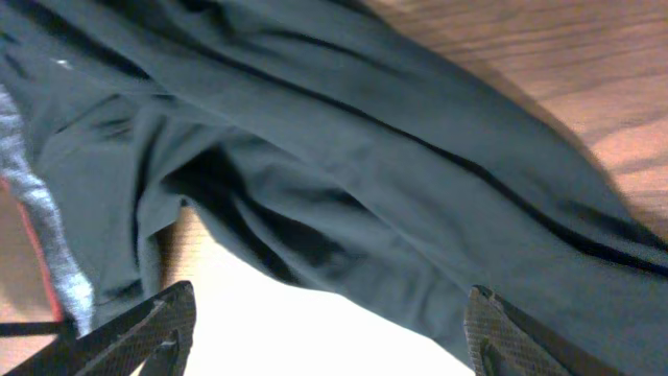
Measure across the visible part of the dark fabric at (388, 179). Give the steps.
True span ~ 40.5 cm
Endpoints: (30, 155), (615, 195)
Span in pixels = sqrt((615 - 30)**2 + (195 - 155)**2) = 586 px
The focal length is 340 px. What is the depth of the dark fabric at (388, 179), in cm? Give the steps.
Depth = focal length * true span / span in pixels = 340 * 40.5 / 586 = 23.5 cm
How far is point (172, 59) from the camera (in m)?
0.222
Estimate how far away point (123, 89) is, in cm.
23.3
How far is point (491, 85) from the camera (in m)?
0.190
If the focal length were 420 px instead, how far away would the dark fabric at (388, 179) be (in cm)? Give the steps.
Depth = focal length * true span / span in pixels = 420 * 40.5 / 586 = 29.0 cm
